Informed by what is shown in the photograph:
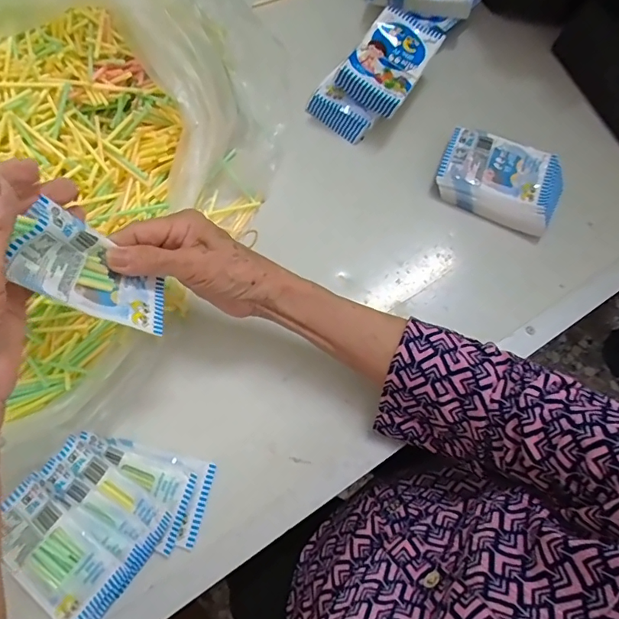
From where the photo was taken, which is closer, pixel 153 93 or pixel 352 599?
pixel 352 599

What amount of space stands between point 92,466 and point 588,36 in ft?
2.183

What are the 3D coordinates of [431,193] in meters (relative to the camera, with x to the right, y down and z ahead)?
(0.124, -0.118, 0.474)

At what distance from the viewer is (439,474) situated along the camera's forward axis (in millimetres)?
435

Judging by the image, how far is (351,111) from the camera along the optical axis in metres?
0.474

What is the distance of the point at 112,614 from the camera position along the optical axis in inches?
13.88

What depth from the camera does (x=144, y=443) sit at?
383 millimetres

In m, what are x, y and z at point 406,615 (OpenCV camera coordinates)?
(0.059, 0.187, 0.283)

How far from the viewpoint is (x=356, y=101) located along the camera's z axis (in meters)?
0.468

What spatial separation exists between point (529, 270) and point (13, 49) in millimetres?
518

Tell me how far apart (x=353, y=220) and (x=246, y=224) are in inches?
4.28

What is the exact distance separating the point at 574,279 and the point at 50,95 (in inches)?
20.31

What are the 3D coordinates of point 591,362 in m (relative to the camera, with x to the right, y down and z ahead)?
(0.662, 0.125, 1.091)

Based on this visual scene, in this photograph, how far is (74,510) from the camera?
0.352 metres

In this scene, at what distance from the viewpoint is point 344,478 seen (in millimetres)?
390

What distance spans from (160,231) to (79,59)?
23.2cm

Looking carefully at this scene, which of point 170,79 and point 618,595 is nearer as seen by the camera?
point 618,595

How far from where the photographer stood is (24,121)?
402 mm

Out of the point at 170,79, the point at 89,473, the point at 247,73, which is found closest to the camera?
the point at 89,473

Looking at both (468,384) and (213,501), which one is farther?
(213,501)

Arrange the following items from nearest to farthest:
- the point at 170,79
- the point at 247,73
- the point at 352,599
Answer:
1. the point at 352,599
2. the point at 170,79
3. the point at 247,73

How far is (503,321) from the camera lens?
1.451ft

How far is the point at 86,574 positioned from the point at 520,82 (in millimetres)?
661
